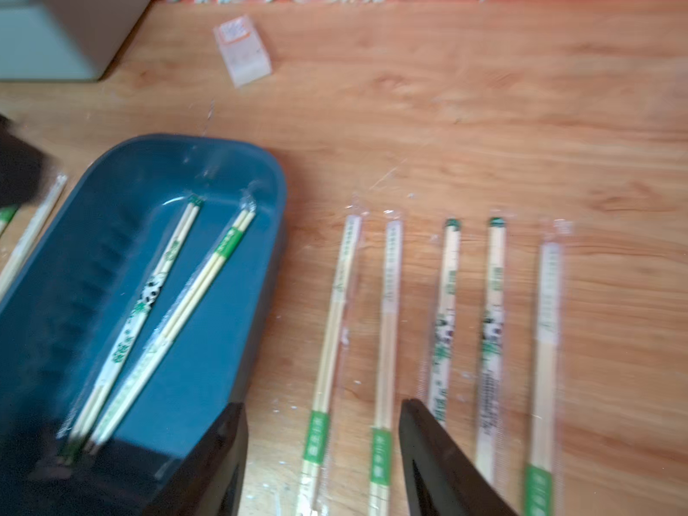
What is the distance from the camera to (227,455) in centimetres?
7.7

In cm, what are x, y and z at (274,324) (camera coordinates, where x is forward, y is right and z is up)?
(22.6, -5.6, -4.9)

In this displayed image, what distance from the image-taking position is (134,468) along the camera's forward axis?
0.187 metres

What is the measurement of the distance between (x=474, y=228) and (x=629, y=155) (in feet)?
0.529

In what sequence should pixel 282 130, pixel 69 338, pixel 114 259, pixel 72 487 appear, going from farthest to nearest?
pixel 282 130, pixel 114 259, pixel 69 338, pixel 72 487

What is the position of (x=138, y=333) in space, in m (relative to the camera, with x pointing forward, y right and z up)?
(0.223, -0.167, -0.056)

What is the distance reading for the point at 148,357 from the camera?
212 millimetres

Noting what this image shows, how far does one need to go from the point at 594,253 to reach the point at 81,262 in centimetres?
40.6

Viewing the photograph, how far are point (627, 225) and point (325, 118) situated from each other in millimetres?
282

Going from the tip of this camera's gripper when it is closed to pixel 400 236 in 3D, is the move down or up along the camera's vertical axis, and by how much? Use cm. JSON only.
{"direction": "up", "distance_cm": 6.6}

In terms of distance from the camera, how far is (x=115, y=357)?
0.211 meters

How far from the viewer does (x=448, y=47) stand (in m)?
0.349

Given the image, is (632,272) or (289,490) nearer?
(289,490)

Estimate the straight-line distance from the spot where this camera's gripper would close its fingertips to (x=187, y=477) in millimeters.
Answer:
44

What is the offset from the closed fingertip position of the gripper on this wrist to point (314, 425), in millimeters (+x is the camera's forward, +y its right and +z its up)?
(100, -14, -56)

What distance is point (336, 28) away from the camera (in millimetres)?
375

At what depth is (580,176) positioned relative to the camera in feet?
0.890

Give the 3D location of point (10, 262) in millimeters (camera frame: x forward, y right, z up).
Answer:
(255, -322, -4)

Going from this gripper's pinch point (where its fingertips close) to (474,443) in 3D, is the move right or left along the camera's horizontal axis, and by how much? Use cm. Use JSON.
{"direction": "right", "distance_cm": 9.0}

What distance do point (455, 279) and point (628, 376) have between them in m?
0.120

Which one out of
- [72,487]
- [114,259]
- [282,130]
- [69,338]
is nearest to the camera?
[72,487]

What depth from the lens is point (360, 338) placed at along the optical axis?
221 mm

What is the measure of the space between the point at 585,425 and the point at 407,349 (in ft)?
0.379

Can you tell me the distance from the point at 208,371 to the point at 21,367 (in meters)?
0.122

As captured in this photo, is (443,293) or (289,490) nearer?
(289,490)

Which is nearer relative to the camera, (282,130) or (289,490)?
(289,490)

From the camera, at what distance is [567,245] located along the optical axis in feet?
0.806
